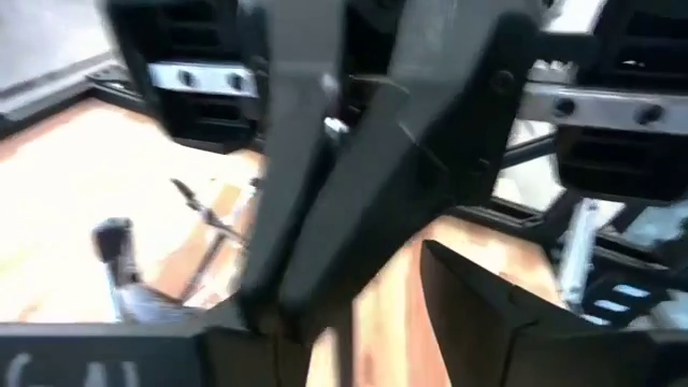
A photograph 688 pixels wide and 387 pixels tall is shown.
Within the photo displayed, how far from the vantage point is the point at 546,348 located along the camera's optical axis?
5.2cm

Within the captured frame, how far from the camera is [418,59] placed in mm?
77

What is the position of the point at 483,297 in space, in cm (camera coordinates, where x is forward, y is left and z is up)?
(6.9, -2.7, -2.0)

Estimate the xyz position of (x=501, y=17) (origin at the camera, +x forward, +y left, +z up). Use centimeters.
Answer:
(7.5, -3.4, 3.9)

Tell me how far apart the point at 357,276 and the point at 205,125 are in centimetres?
11.1

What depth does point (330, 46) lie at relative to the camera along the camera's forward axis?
8.3 centimetres

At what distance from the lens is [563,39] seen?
0.092 metres

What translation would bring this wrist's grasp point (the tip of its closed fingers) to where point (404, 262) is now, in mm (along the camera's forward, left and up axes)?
(337, -65, -66)

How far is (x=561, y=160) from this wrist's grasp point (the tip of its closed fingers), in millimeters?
70

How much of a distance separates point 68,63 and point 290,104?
2753 millimetres

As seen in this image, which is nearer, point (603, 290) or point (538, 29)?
point (538, 29)

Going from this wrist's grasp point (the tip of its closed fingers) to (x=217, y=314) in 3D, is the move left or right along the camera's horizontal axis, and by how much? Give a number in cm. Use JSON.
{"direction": "left", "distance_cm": 3.3}

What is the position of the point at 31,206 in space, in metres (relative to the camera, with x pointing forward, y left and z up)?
(0.344, 0.314, -0.010)

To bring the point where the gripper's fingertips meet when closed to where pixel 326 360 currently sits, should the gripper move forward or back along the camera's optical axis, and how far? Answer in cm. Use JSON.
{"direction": "forward", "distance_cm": 20.6}

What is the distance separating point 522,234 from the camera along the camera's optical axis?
21.77 inches

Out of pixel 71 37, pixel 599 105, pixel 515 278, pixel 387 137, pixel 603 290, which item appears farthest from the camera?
pixel 71 37

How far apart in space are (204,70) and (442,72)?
84 mm

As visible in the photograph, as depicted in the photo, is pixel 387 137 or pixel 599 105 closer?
pixel 387 137

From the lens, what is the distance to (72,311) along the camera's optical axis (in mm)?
282

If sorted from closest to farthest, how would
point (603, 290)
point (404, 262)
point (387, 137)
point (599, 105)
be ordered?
point (387, 137)
point (599, 105)
point (404, 262)
point (603, 290)

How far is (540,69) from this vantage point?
0.099 m

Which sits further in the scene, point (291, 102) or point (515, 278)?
point (515, 278)

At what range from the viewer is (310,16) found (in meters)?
0.086

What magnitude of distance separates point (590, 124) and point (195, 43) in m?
0.129

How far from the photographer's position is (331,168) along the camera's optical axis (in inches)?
2.76

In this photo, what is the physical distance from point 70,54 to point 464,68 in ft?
9.598

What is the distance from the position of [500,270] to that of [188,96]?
0.474 m
